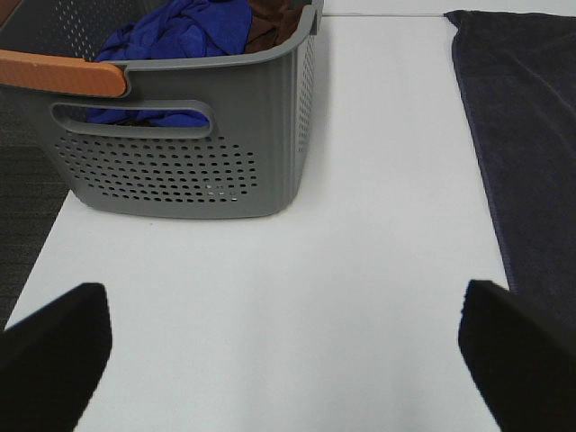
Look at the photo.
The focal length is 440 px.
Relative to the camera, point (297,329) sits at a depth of 37.1cm.
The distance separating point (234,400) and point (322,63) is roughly 43.8cm.
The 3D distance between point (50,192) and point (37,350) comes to 143.1cm.
